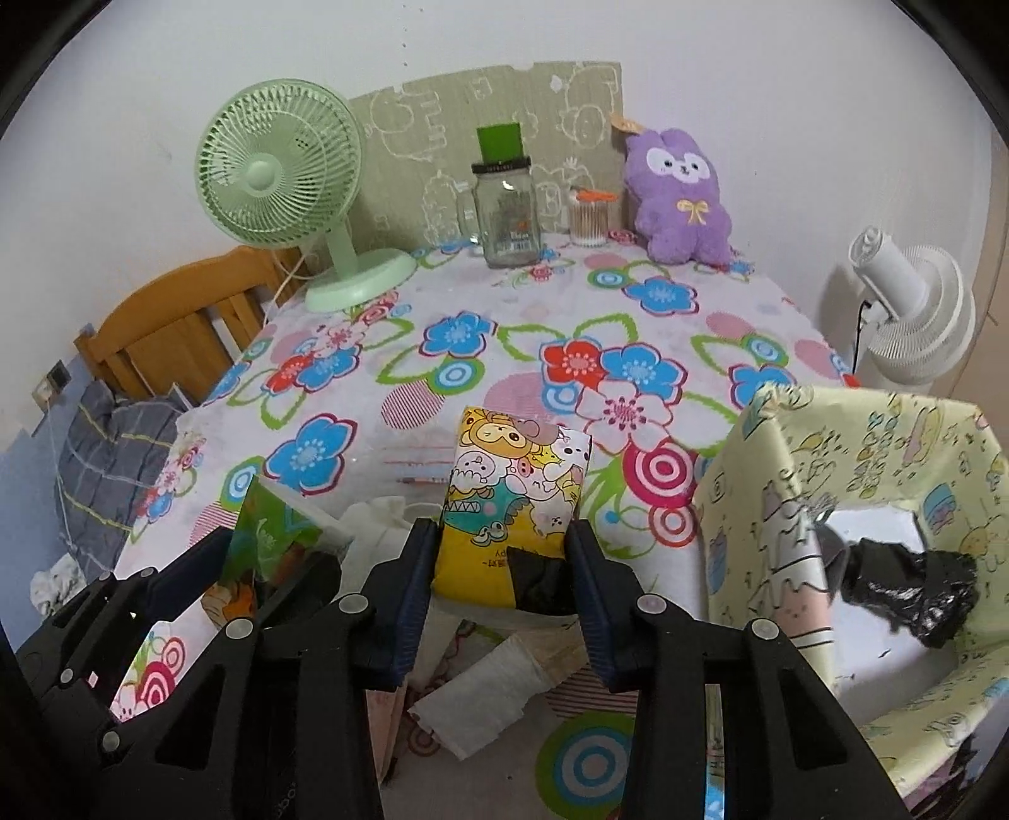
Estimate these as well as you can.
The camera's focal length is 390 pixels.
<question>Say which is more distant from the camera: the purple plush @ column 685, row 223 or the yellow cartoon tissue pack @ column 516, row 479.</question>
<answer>The purple plush is deeper.</answer>
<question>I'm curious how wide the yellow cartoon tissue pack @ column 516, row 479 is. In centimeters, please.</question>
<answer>3.9 cm wide.</answer>
